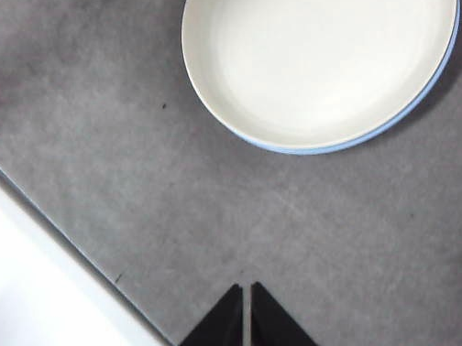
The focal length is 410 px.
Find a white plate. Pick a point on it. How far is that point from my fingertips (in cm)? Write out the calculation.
Where the fingertips would meet: pixel (248, 297), depth ~ 12.3 cm
White plate: pixel (307, 66), depth ~ 33.0 cm
Forward = object depth - fingertip depth = 33.0 - 12.3 = 20.7 cm
Right of the fingertips ~ 4.9 cm
Down from the fingertips ~ -13.5 cm
Distance = sqrt(forward**2 + right**2 + down**2) = sqrt(20.7**2 + 4.9**2 + (-13.5)**2) = 25.2 cm
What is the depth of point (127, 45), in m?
0.410
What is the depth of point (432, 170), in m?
0.291
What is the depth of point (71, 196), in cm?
39.7
